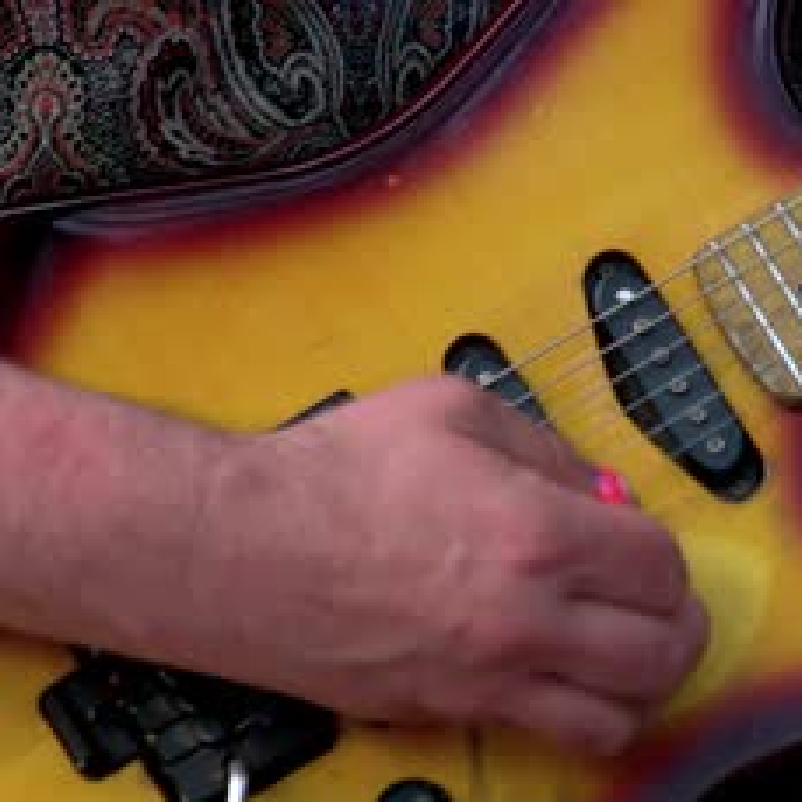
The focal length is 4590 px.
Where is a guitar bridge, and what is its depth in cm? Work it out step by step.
Location: (180, 730)
Opposite edges: (40, 709), (327, 751)
Size in pixels = sqrt((327 - 40)^2 + (751 - 709)^2) = 290 px
Physical size: about 8.5 cm
Depth = focal length * physical size / size in pixels = 4590 * 8.5 / 290 = 134.5 cm
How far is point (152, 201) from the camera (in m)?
1.395
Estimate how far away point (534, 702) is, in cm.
131.3
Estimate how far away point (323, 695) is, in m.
1.309
